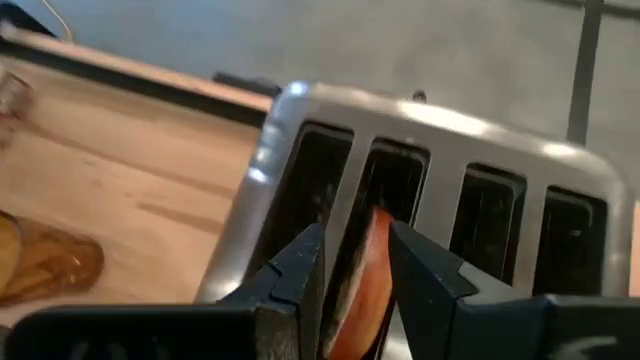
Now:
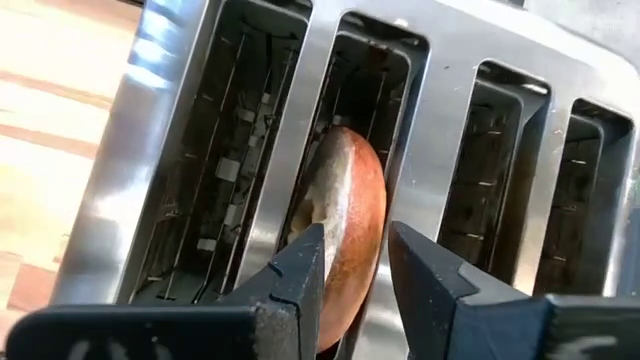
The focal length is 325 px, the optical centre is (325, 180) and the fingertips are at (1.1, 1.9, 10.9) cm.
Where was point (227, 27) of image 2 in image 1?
[306, 144]
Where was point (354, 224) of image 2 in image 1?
[370, 263]
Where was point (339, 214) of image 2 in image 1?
[367, 260]
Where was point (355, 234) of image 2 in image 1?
[371, 270]
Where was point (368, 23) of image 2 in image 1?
[391, 142]
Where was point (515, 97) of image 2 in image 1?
[506, 185]
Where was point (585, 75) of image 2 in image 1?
[555, 169]
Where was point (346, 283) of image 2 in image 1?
[366, 311]
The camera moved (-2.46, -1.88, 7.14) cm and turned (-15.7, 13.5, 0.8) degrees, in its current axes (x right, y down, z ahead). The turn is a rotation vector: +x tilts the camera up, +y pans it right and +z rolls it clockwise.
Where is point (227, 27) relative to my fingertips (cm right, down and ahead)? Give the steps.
In image 1: (306, 144)
Lens distortion: small, but the parallax is too slight for a reliable depth
Depth by eye ~ 12.6 cm
Right of the camera = (x - centre x) * depth / focal length = (227 - 325) * 12.6 / 325 = -3.8 cm
Down from the camera = (y - centre y) * depth / focal length = (27 - 180) * 12.6 / 325 = -5.9 cm
Offset = (right, down, depth) - fingertips = (-3.8, -5.9, 12.6) - (1.1, 1.9, 10.9) = (-4.9, -7.8, 1.7) cm
Would the fingertips close on that exact spot? no
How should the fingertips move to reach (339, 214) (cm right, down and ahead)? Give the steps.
In image 1: (367, 260)
Lens distortion: small
Corrected for the turn = (367, 260) rotated by (15.7, -13.5, -0.8) degrees = (290, 169)
Parallax in x = 290 - 339 = -49 px
Pixels from centre = 290 - 325 = -35 px
Depth = (focal length * move right - pixels from centre * move ahead) / parallax = (325 * (-2.46) - (-35) * 7.14) / (-49) = (-799.5 - (-249.9)) / (-49) = -549.6 / (-49) = 11.2 cm
Right of the camera = (x - centre x) * depth / focal length = (339 - 325) * 11.2 / 325 = 0.5 cm
Down from the camera = (y - centre y) * depth / focal length = (214 - 180) * 11.2 / 325 = 1.2 cm
Offset = (right, down, depth) - fingertips = (0.5, 1.2, 11.2) - (1.1, 1.9, 10.9) = (-0.6, -0.7, 0.3) cm
Would the fingertips close on that exact spot? maybe
